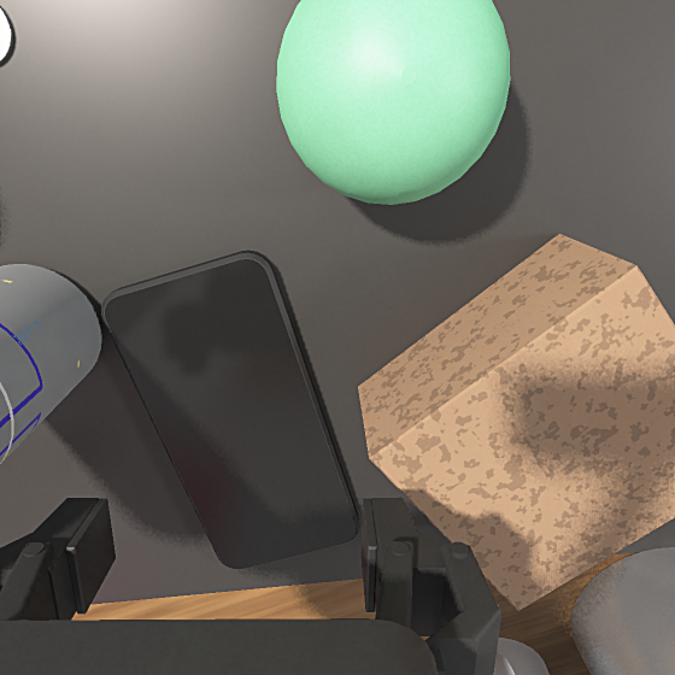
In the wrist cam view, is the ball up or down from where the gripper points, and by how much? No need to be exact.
5 inches up
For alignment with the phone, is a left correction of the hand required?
yes
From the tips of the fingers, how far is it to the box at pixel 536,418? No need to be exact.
4 inches
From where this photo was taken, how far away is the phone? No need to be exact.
9 inches
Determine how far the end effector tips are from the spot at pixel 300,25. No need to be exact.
6 inches
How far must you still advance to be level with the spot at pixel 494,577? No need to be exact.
1 inch
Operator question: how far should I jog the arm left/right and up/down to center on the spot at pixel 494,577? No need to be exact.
4 inches to the right, then 2 inches down
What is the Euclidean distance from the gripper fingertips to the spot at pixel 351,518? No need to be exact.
4 inches
